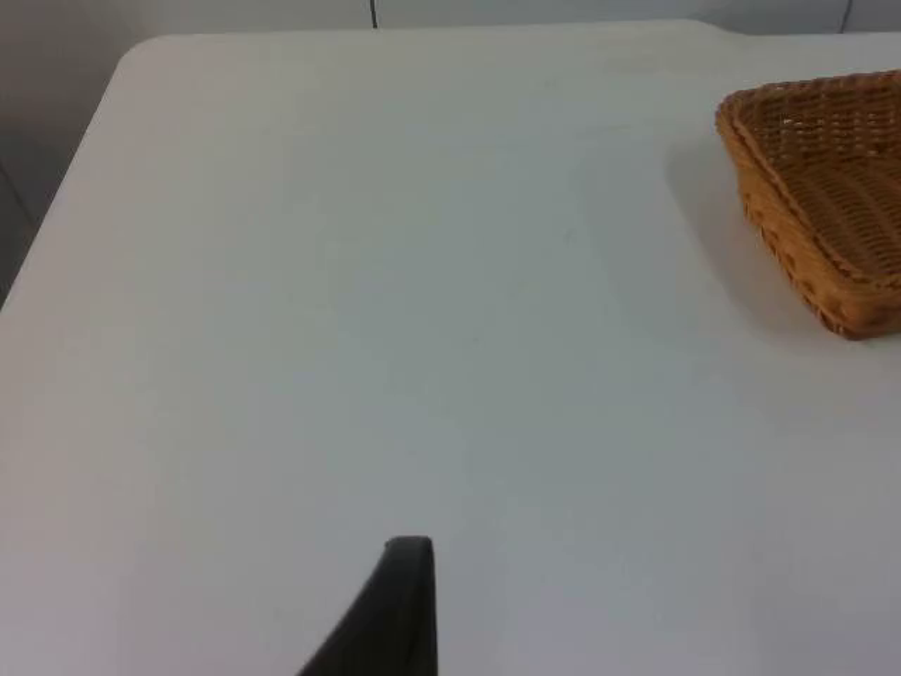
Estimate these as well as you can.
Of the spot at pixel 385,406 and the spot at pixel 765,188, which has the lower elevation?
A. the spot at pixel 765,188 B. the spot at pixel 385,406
B
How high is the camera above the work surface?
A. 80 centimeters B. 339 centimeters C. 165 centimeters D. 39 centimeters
D
